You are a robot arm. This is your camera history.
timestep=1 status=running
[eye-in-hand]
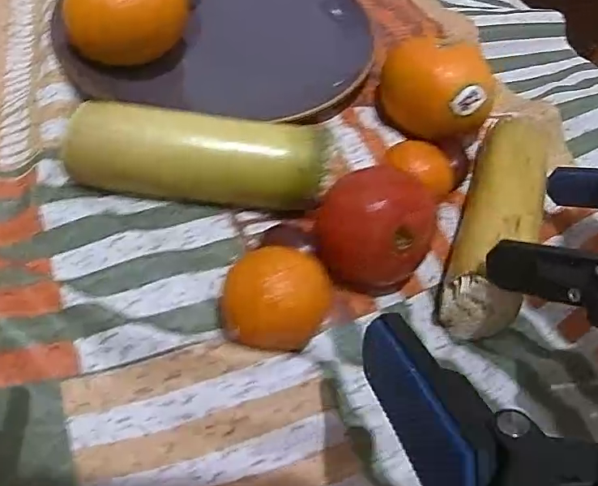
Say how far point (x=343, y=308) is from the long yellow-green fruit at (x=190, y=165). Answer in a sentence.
The straight-line distance between point (x=343, y=308) and the long yellow-green fruit at (x=190, y=165) is 8.2 cm.
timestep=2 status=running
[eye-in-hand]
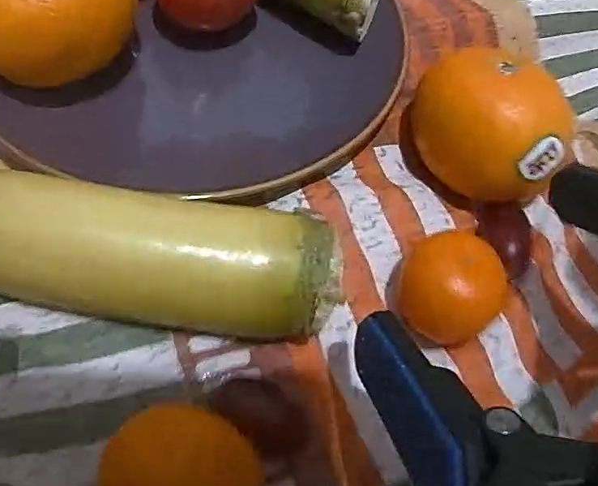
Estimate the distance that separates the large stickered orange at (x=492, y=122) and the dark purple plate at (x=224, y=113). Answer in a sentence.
A straight line from the large stickered orange at (x=492, y=122) to the dark purple plate at (x=224, y=113) would be 9.6 cm long.
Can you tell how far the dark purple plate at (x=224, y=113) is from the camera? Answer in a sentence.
The distance between the lens and the dark purple plate at (x=224, y=113) is 17.9 cm.
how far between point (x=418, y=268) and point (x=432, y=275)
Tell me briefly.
The straight-line distance between point (x=418, y=268) and point (x=432, y=275) is 0.5 cm.
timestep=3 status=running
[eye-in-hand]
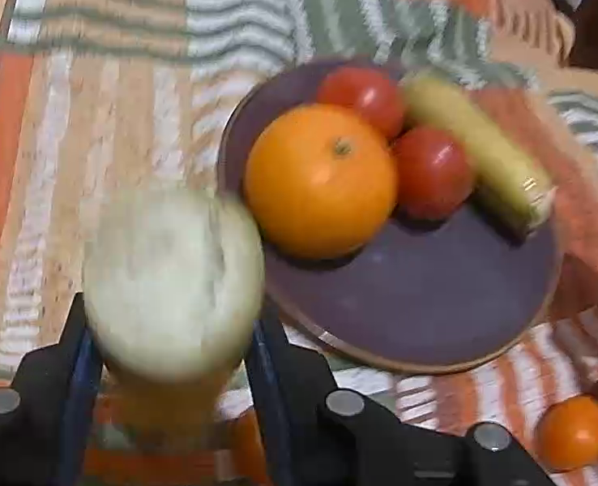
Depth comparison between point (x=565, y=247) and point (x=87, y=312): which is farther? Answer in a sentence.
Seen from the camera, of point (x=565, y=247) and point (x=87, y=312) the further one is point (x=565, y=247).
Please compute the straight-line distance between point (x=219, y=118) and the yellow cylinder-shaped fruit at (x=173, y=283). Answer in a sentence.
Taking depth into account, point (x=219, y=118) and the yellow cylinder-shaped fruit at (x=173, y=283) are 17.9 cm apart.
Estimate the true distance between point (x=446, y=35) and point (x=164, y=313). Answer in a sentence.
Measured in 3D, the distance from point (x=446, y=35) to point (x=164, y=313) is 38.8 cm.
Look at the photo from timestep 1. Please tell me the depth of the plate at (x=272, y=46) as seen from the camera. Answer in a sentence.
Along the camera's viewing axis, the plate at (x=272, y=46) is 28.1 cm out.
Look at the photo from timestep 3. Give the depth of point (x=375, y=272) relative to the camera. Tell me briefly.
The camera is separated from point (x=375, y=272) by 23.8 cm.
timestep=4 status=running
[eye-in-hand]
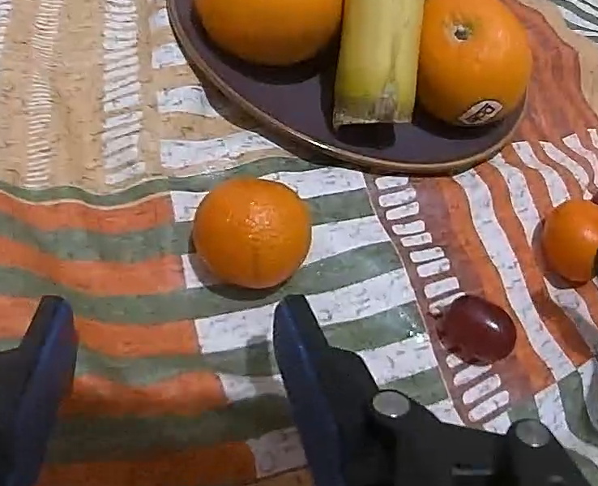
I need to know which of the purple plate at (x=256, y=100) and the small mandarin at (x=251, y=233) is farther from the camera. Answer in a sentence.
From the camera's viewpoint, the farther of the purple plate at (x=256, y=100) and the small mandarin at (x=251, y=233) is the purple plate.
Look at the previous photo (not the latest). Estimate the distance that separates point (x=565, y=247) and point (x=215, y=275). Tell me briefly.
Going straight from point (x=565, y=247) to point (x=215, y=275) covers 25.2 cm.
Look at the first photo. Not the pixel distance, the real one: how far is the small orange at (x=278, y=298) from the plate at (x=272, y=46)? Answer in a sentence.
The real-world distance between the small orange at (x=278, y=298) and the plate at (x=272, y=46) is approximately 18.2 cm.
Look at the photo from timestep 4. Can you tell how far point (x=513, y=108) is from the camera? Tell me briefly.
Point (x=513, y=108) lies at roughly 20.4 cm from the camera.
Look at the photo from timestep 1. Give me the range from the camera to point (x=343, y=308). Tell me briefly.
The camera sees point (x=343, y=308) at a depth of 19.1 cm.
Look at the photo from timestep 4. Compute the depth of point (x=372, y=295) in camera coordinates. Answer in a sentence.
From where the picture was taken, point (x=372, y=295) is about 17.1 cm away.
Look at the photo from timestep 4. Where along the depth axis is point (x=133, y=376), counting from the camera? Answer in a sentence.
From the look of it, point (x=133, y=376) is 13.3 cm from the camera.
